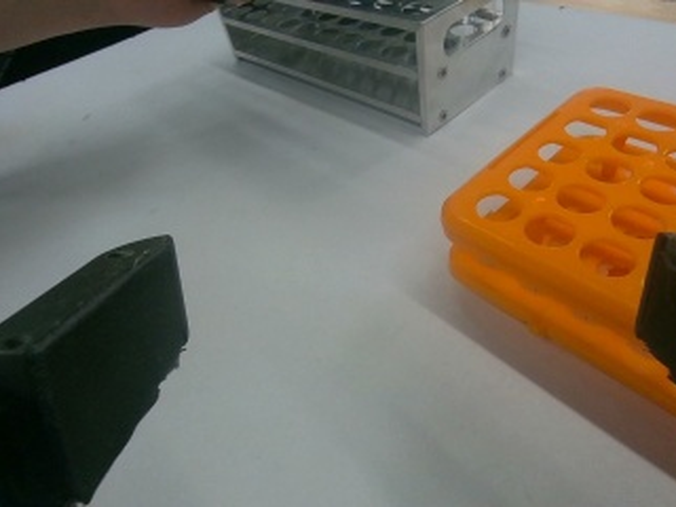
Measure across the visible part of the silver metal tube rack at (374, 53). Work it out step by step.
True size ≈ 20.5 cm
Edges: (269, 67), (512, 67)
Size in the image = 512 - 269 = 243 px
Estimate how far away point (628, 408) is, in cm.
16.9
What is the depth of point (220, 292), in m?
0.24
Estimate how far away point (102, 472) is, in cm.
6.5
